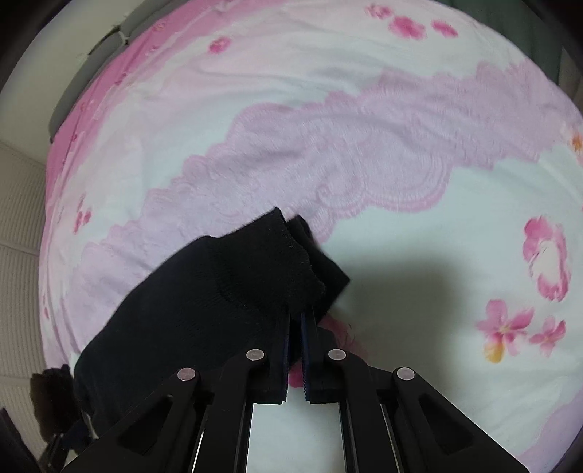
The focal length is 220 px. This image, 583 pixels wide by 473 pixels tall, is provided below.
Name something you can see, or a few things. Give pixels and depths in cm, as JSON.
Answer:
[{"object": "ribbed cuffs", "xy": [292, 251], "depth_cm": 12.5}]

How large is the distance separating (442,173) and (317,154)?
9.2 cm

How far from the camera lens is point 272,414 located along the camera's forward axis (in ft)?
0.467

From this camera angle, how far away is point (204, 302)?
0.119 m

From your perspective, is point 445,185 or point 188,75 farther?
point 188,75

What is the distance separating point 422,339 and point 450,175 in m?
0.113

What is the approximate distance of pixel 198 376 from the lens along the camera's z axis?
0.062 m

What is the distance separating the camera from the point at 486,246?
109 millimetres

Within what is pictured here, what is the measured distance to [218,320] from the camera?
0.386ft

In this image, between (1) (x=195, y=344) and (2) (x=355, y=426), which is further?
(1) (x=195, y=344)

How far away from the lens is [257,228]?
131mm

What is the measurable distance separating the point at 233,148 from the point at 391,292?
16.2 centimetres

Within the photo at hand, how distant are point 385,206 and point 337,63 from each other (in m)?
0.151

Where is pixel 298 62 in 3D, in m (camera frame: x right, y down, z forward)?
(0.004, -0.186, 0.164)

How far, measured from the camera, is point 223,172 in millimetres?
176

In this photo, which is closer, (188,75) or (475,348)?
(475,348)

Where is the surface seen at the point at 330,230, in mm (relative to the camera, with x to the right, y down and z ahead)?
(24, -13, 148)

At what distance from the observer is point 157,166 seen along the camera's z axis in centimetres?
20.5
